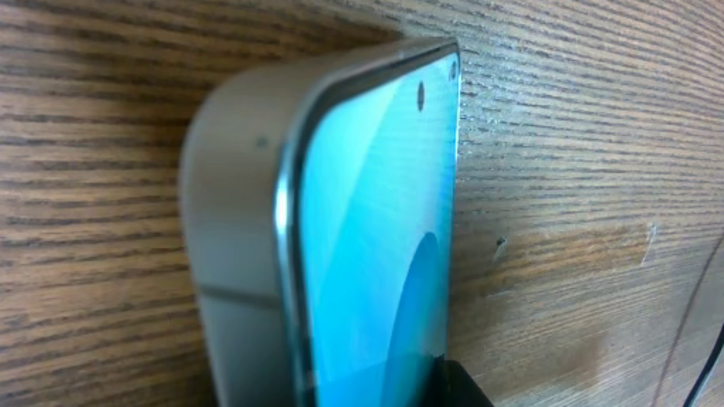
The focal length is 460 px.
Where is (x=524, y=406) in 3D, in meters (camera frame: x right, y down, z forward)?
(0.056, 0.070, 0.151)

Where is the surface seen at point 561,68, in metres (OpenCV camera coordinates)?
(0.048, -0.032, 0.108)

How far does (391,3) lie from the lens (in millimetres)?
80

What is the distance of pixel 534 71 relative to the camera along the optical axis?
0.104 m

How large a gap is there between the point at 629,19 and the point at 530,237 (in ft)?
0.205

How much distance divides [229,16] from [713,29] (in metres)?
0.152

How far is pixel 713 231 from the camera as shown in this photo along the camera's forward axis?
194 mm

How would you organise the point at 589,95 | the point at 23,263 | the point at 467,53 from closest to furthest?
the point at 23,263
the point at 467,53
the point at 589,95

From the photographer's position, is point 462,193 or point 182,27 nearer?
point 182,27

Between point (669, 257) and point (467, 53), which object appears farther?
point (669, 257)

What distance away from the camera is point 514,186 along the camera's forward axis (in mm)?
113

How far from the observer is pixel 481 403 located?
7.1cm

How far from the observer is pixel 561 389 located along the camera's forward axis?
163 millimetres

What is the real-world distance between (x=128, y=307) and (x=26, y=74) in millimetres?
35

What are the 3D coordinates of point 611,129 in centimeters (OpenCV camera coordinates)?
(7.1, -2.1, 12.7)

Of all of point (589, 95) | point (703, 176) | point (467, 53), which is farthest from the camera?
point (703, 176)

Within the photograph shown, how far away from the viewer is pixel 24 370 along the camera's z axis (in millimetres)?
69

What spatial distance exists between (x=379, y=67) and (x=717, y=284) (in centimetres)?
24.5

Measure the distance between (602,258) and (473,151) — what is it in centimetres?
7.9

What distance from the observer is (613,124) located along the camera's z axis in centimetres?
12.7

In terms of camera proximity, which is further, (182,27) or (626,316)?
(626,316)

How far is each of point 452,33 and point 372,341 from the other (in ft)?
0.195

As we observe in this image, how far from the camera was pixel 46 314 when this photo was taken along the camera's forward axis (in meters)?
0.068
